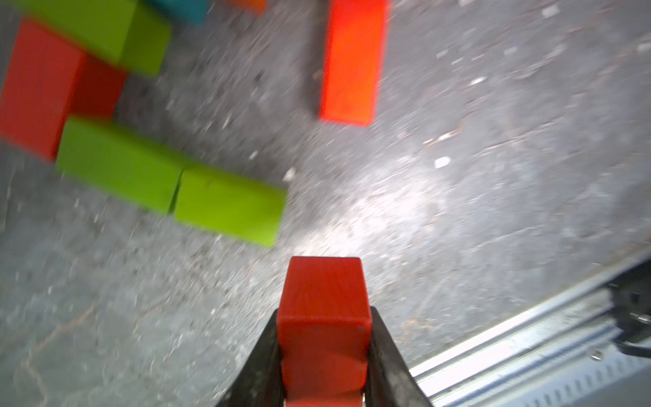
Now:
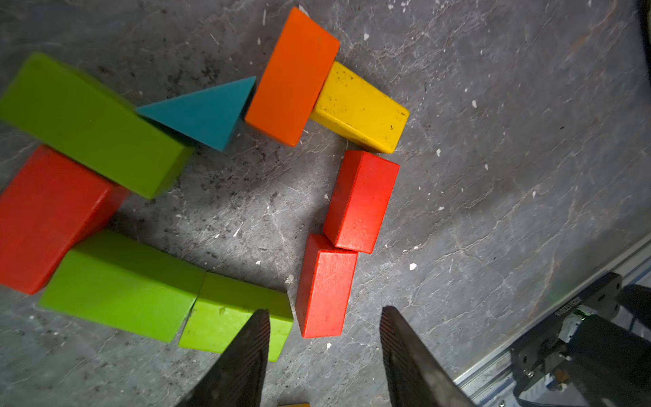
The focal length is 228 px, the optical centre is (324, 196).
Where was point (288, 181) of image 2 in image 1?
[271, 59]
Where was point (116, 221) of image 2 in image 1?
[119, 113]
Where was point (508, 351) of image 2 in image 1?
[605, 288]
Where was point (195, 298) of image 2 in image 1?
[181, 171]
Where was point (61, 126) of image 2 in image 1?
out of view
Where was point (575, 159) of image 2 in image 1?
out of view
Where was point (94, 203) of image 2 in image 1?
[75, 69]
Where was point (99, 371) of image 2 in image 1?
[134, 257]
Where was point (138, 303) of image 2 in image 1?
[132, 173]
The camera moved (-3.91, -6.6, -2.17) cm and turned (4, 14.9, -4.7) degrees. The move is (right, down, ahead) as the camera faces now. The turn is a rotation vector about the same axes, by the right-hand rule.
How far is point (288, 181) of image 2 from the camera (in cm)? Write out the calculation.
Same point in image 1: (271, 59)
Lens distortion: small, but non-square pixels can throw off triangulation
Estimated depth ≈ 15.9 cm
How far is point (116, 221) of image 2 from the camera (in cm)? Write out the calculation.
Same point in image 1: (119, 113)
Lens distortion: small
Without the rotation = (119, 113) rotated by (-4, -14.9, 4.7) degrees = (-4, 81)
Parallax in y = 81 − 221 = -140 px
Pixels from centre = 81 − 196 = -115 px
Depth = (focal length × move down − pixels from centre × move ahead) / parallax = (228 × (-6.6) − (-115) × (-2.17)) / (-140) = (-1504.8 − 249.55) / (-140) = -1754.35 / (-140) = 12.5 cm
